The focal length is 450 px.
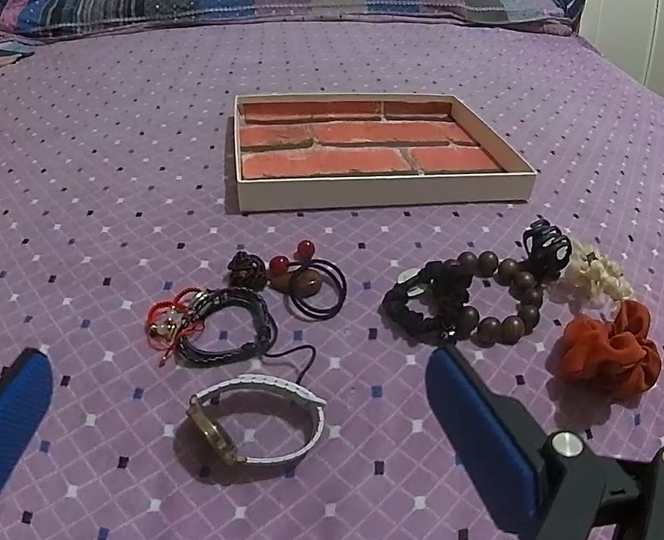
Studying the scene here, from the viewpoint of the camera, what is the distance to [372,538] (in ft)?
0.75

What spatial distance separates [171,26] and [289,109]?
770 mm

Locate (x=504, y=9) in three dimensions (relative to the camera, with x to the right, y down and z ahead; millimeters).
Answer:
(618, -816, 1239)

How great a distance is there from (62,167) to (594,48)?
157.7 centimetres

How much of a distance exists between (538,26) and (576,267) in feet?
4.26

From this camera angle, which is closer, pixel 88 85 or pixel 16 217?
pixel 16 217

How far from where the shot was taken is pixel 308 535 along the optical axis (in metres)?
0.23

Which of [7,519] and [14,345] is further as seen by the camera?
[14,345]

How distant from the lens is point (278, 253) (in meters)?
0.39

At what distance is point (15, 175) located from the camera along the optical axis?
1.516ft

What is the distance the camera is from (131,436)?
0.833ft

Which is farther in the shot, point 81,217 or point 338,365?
point 81,217

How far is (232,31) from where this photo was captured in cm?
104.1

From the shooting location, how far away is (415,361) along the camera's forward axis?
312mm

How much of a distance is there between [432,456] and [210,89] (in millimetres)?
662

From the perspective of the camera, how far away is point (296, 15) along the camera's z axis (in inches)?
44.50

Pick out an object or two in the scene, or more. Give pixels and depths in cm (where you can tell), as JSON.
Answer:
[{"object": "orange scrunchie", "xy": [610, 350], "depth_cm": 25.5}, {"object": "white-strap watch", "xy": [257, 427], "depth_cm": 27.0}, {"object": "brown wooden bead bracelet", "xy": [507, 295]}, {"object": "shallow tray", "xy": [385, 192], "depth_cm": 44.4}, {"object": "cream scrunchie", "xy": [592, 281], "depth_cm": 33.8}]

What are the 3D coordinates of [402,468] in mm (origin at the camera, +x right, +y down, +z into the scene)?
(48, 121, 258)
